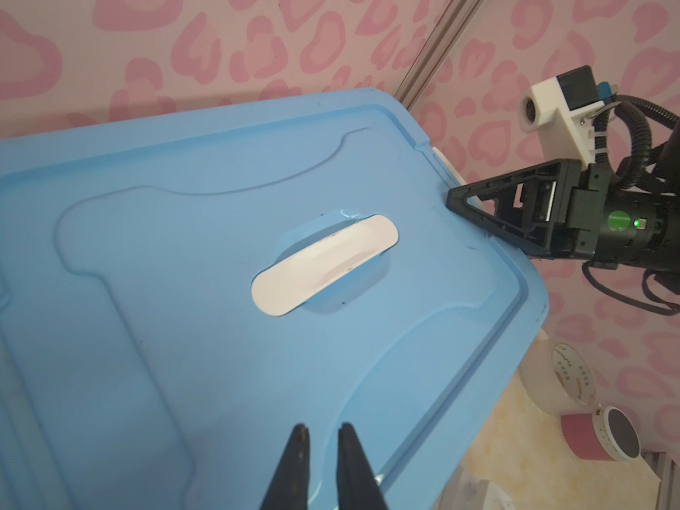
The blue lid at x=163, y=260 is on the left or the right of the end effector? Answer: left
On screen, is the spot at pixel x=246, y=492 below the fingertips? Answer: yes
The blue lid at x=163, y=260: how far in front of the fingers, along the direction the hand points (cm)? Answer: 6.9 cm
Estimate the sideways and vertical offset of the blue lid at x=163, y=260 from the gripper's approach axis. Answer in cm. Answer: 7.3 cm to the left / 2.7 cm up
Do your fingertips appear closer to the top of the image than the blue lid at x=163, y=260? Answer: no
